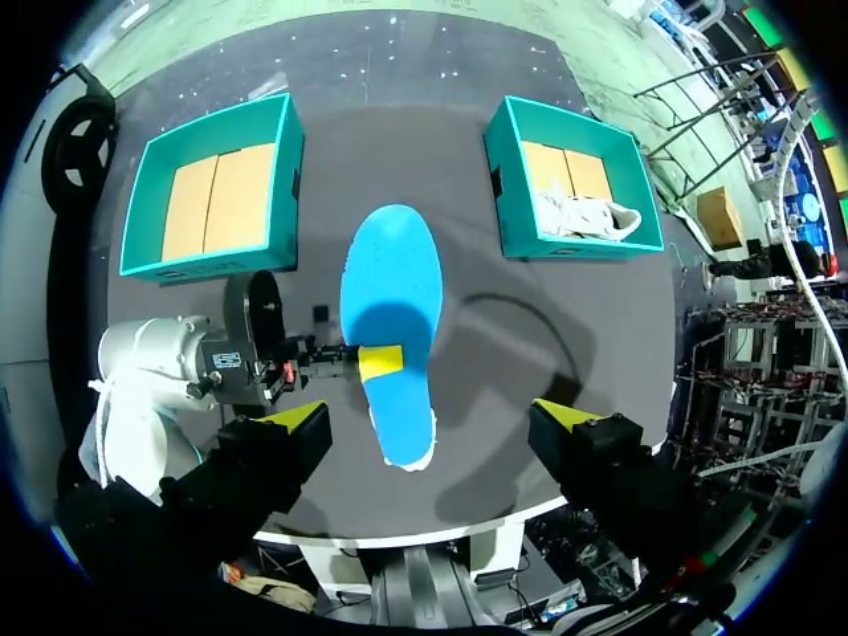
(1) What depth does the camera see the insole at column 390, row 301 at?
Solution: It's 23.4 centimeters away.
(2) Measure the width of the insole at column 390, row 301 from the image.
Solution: Something like 7.6 centimeters.
